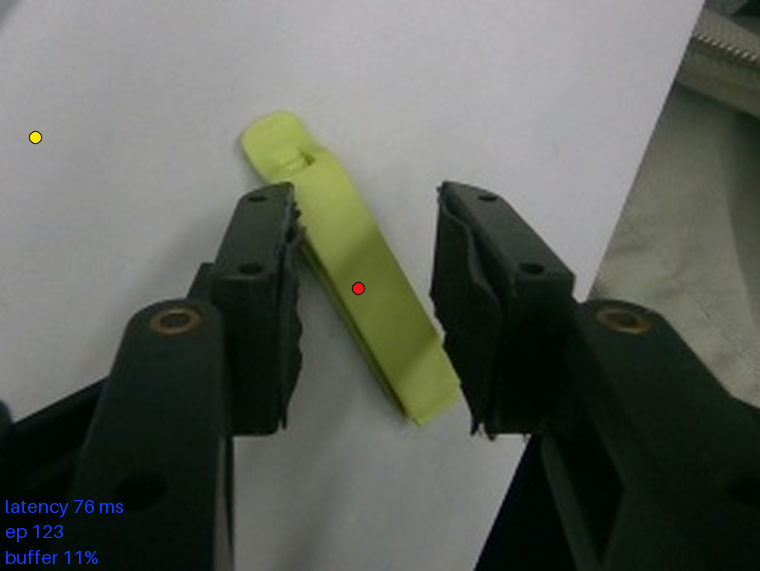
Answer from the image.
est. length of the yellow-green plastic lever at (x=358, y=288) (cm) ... 7
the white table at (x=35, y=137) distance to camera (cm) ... 11
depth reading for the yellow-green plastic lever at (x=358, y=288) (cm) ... 11
